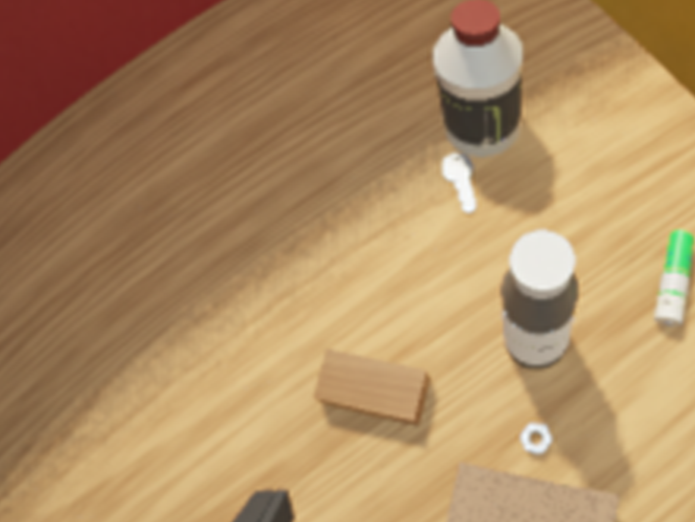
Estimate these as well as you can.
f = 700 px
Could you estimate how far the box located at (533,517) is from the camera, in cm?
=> 35.5 centimeters.
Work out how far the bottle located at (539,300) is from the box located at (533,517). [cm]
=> 12.5 centimeters.
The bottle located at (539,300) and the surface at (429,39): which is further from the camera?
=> The surface at (429,39).
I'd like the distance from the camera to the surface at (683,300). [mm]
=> 411 millimeters.
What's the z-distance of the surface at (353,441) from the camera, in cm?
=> 44.2 centimeters.
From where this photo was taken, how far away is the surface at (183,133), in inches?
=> 22.7 inches.
